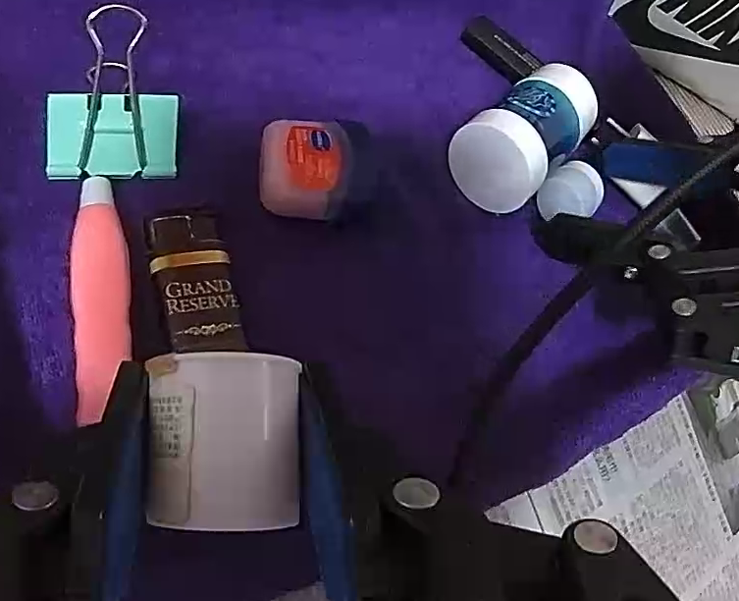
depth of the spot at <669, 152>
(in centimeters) 22.6 centimeters
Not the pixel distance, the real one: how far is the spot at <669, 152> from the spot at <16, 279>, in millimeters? 246 millimeters
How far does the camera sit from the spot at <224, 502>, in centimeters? 9.8 centimeters
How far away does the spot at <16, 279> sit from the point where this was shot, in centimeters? 14.8 centimeters
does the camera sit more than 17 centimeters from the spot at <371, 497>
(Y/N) N
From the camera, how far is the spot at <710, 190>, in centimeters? 22.2 centimeters
